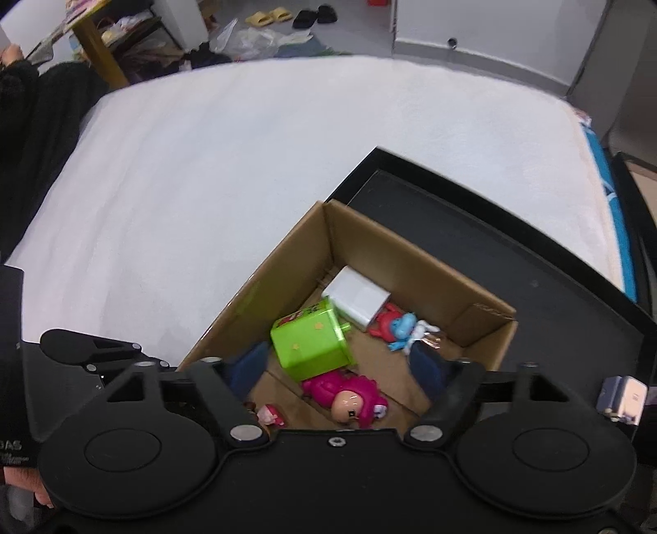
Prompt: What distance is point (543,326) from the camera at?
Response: Looks like 0.259 m.

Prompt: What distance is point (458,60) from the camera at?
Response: Looks like 1.115 m.

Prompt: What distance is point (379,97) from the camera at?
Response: Looks like 0.396 m.

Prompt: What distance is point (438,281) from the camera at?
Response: Looks like 0.196 m.

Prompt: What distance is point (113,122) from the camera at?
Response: Looks like 0.466 m.

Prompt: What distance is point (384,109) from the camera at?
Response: Looks like 0.385 m.

